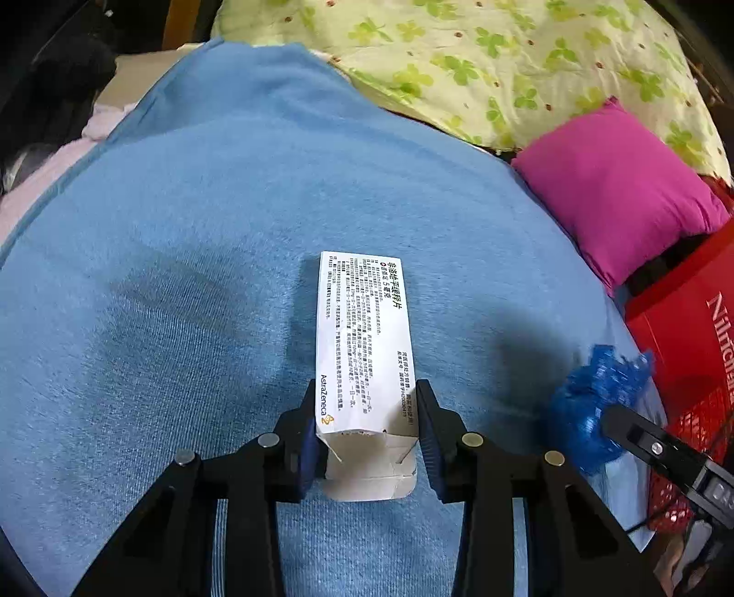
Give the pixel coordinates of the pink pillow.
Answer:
(615, 193)

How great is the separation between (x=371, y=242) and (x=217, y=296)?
0.106 m

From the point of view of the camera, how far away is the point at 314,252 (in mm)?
168

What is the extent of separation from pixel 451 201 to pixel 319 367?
0.234 metres

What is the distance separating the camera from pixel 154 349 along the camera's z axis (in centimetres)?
10.5

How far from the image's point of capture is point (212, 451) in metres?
0.094

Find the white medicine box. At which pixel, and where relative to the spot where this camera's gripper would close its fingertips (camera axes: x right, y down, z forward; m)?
(365, 349), offset (0.000, -0.021, -0.016)

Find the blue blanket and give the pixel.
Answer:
[207,276]

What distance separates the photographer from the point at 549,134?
0.403m

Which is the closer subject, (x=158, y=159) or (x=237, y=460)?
(x=237, y=460)

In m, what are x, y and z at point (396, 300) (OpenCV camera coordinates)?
(0.015, -0.007, 0.137)

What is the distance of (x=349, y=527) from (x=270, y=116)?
395 mm

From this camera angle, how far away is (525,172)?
18.40 inches

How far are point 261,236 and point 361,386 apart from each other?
115mm

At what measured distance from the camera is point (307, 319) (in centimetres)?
14.3

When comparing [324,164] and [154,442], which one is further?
[324,164]

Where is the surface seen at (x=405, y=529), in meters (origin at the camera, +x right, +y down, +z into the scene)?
(0.018, 0.096, 0.099)

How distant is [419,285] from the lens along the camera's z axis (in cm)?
18.0

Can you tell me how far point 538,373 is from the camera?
0.558 ft
